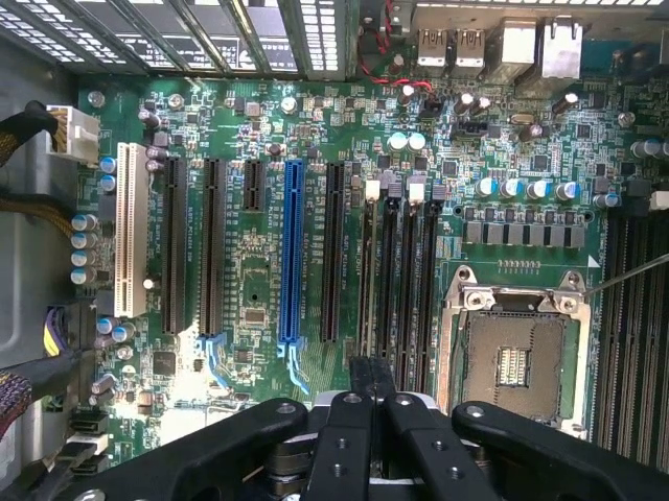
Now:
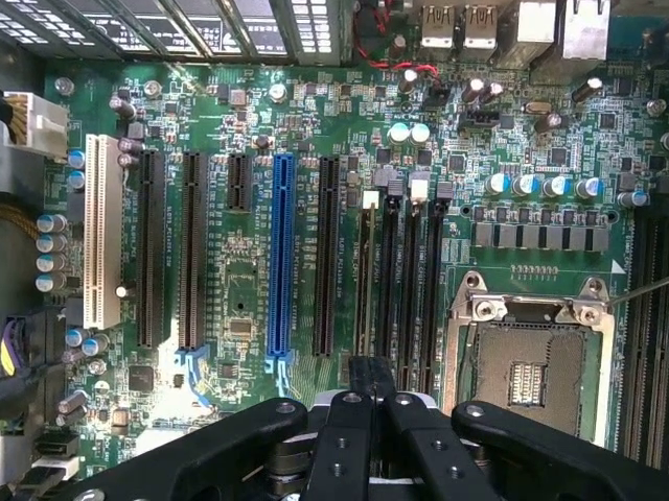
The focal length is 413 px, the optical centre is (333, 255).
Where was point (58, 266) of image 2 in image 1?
[90, 261]
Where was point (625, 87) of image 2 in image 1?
[599, 101]
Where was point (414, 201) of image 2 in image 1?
[412, 203]
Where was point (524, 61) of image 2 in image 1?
[509, 77]
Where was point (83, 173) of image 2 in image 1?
[113, 177]
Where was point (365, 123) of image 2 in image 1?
[367, 132]
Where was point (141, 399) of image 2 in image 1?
[164, 382]
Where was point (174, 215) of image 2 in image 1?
[194, 215]
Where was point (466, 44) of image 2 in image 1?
[457, 63]
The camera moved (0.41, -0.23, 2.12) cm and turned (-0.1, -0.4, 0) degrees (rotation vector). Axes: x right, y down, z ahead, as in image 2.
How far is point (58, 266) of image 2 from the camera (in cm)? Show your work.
Match in image 1: (90, 261)
Lens distortion: small
Corrected for the turn = (90, 261) rotated by (0.1, 0.4, 0) degrees = (94, 260)
Parallax in x = 94 - 58 = 36 px
Pixels from centre = 94 - 333 = -239 px
Depth = (focal length * move right - pixels from centre * move ahead) / parallax = (413 * 0.41 - (-239) * 2.12) / 36 = (169.33 - (-506.68)) / 36 = 676.01 / 36 = 18.8 cm
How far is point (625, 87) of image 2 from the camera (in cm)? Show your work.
Match in image 1: (599, 101)
Lens distortion: small
Corrected for the turn = (599, 101) rotated by (0.1, 0.4, 0) degrees = (603, 99)
Parallax in x = 603 - 625 = -22 px
Pixels from centre = 603 - 333 = 270 px
Depth = (focal length * move right - pixels from centre * move ahead) / parallax = (413 * 0.41 - 270 * 2.12) / (-22) = (169.33 - 572.4) / (-22) = -403.07 / (-22) = 18.3 cm
